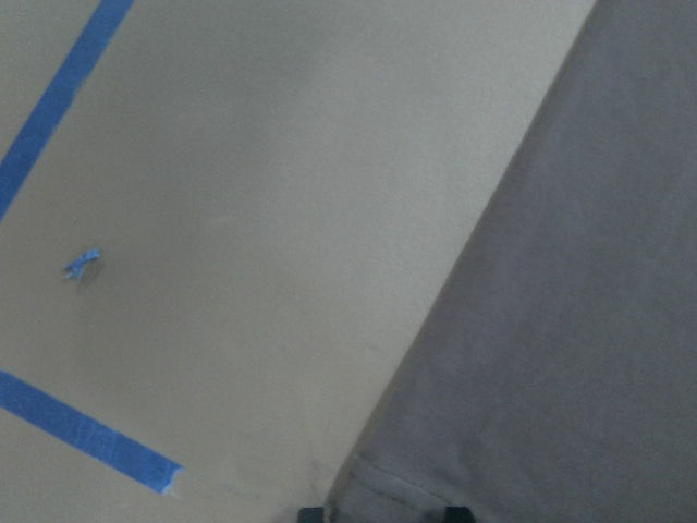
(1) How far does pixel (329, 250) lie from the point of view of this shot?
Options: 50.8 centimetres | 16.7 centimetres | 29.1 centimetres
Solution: 16.7 centimetres
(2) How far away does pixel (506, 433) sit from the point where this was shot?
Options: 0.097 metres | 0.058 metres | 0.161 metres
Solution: 0.161 metres
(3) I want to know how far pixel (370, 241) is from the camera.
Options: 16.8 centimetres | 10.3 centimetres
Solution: 16.8 centimetres
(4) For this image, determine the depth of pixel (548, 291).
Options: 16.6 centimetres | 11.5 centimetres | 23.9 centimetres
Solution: 16.6 centimetres
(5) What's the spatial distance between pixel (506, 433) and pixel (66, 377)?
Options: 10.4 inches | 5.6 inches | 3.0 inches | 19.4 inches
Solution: 5.6 inches
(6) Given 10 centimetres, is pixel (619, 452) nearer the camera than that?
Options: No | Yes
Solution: No
